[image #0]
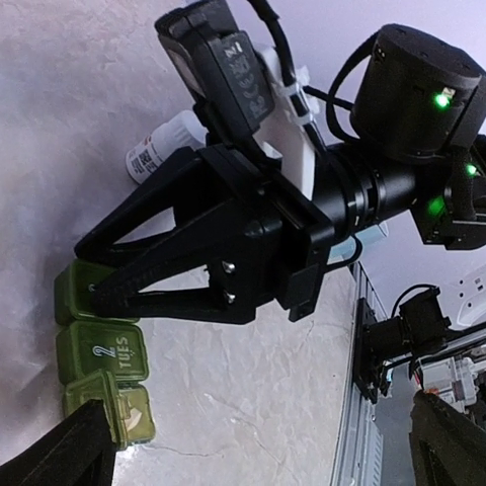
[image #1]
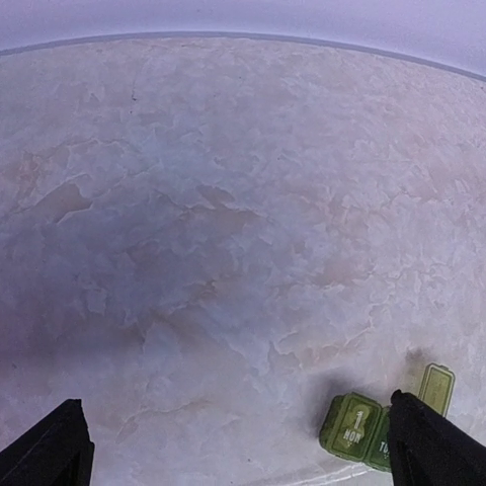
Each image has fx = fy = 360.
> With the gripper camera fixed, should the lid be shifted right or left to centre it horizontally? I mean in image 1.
Left
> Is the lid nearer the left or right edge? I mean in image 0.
Left
